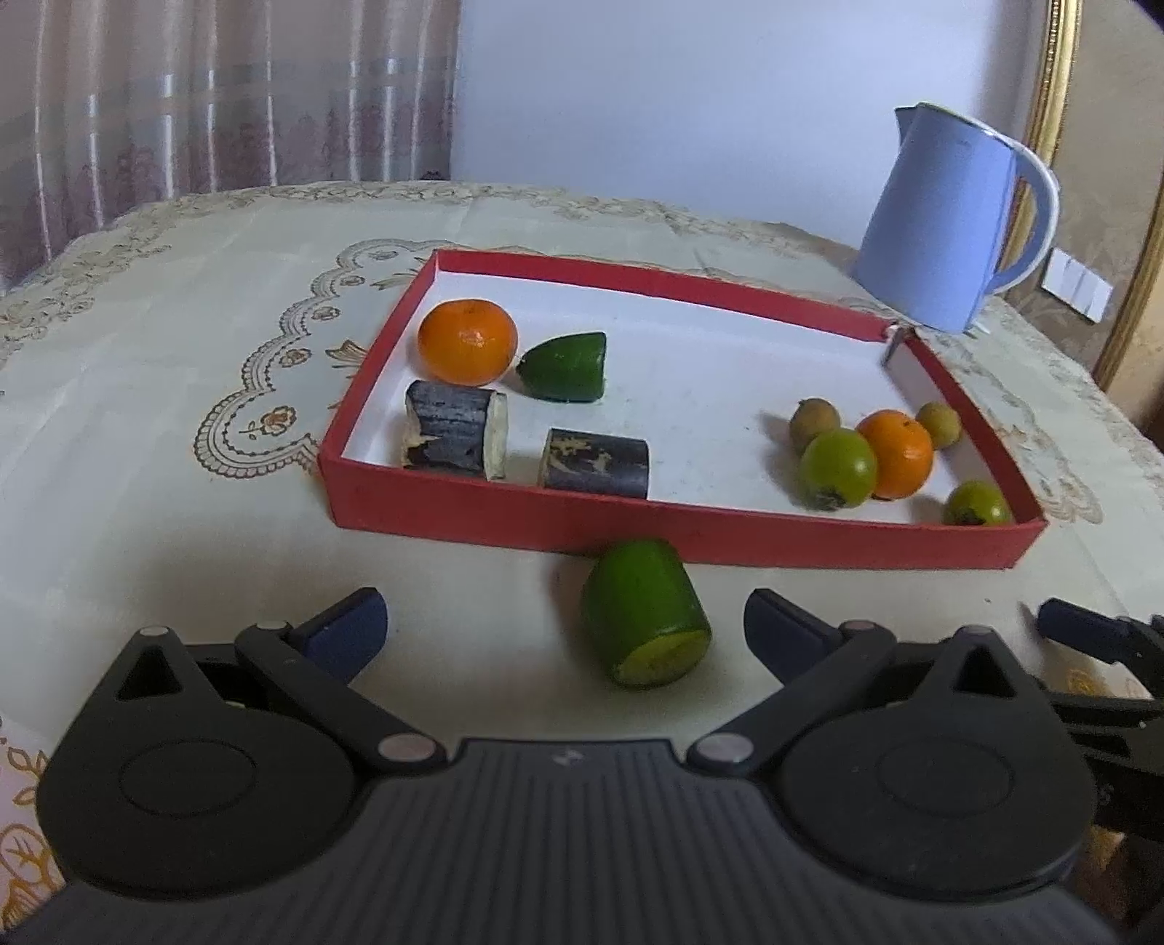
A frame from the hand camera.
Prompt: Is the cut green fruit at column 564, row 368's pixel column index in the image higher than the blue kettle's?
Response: no

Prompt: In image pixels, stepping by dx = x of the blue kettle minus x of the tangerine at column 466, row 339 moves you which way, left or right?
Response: right

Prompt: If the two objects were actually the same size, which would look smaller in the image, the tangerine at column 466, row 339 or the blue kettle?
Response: the blue kettle

